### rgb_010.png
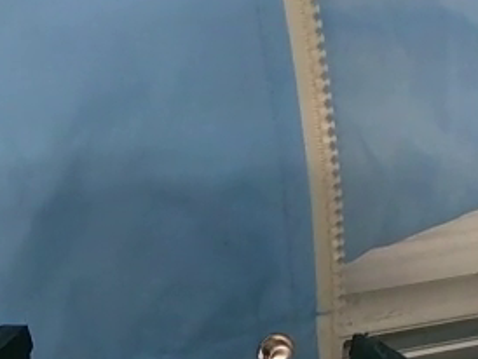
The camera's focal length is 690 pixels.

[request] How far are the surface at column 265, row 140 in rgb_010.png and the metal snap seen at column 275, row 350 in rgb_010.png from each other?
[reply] It comes to 2.3 inches.
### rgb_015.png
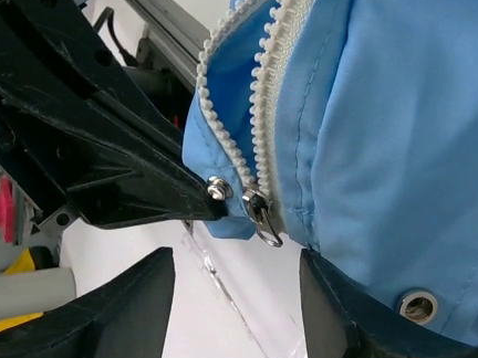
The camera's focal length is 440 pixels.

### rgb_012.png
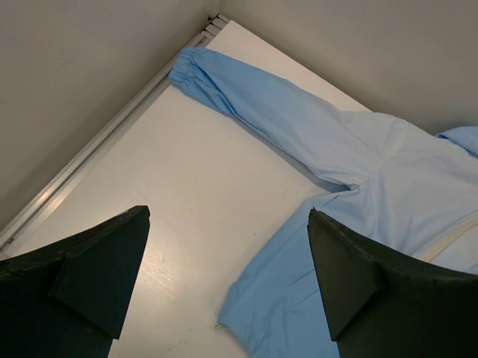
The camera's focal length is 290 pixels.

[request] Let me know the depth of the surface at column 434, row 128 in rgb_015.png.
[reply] Maybe 4.5 inches.
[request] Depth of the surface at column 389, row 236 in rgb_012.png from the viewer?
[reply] I'd say 22.3 inches.
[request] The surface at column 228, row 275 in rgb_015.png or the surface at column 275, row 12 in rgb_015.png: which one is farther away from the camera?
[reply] The surface at column 228, row 275 in rgb_015.png is further.
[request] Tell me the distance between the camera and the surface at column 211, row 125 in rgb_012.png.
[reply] 22.2 inches, roughly.
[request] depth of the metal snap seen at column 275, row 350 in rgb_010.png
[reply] Approximately 7.4 inches.
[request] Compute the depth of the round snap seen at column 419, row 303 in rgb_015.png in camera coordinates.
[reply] I'd estimate 5.1 inches.
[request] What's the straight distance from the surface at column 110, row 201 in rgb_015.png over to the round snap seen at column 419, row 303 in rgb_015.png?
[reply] Around 5.6 inches, point to point.
